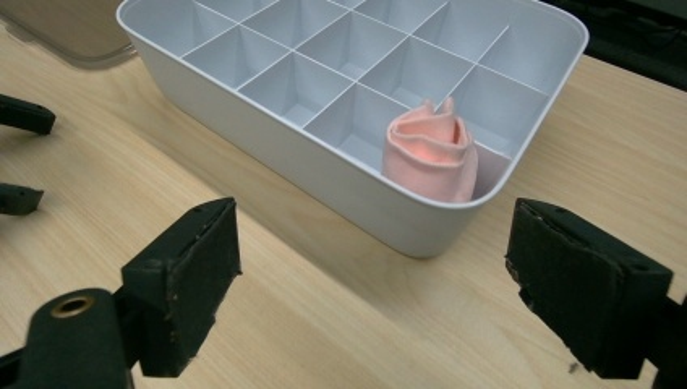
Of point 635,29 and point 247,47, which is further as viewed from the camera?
point 635,29

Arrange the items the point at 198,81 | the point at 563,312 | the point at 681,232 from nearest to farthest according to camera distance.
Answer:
1. the point at 563,312
2. the point at 198,81
3. the point at 681,232

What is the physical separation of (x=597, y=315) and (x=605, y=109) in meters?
0.358

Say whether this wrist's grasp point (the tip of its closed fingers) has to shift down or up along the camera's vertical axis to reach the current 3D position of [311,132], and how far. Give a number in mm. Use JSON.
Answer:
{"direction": "up", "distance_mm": 53}

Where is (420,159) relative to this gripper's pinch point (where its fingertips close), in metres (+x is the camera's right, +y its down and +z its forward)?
(0.036, -0.029, 0.088)

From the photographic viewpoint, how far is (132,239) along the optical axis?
24.6cm

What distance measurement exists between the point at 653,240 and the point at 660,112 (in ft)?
0.521

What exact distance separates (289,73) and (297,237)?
13.7cm

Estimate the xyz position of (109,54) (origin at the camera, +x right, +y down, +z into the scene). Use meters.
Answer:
(-0.237, -0.144, 0.356)

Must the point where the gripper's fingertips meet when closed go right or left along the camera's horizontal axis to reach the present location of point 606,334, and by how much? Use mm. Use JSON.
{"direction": "right", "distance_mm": 40}

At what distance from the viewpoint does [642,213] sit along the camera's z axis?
0.271 metres

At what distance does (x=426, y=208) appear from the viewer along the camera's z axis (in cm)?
18.3

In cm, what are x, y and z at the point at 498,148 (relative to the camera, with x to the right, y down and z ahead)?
(13.5, -4.1, 30.3)

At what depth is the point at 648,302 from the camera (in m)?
0.062

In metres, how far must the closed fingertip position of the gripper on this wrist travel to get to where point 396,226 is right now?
0.106

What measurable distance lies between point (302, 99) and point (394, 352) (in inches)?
8.61

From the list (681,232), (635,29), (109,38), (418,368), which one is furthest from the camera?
(635,29)

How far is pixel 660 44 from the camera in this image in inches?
51.14

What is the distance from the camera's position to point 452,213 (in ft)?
0.594

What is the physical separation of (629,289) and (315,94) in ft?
0.884

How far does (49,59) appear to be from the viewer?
35.3 centimetres

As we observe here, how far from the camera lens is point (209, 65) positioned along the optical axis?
29.0 cm

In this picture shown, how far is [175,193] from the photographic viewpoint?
268mm

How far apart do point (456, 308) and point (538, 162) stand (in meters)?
0.155

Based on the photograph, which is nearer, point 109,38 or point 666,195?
point 666,195

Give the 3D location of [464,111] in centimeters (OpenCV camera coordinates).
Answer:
(10.9, -7.6, 31.4)

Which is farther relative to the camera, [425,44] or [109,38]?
[109,38]
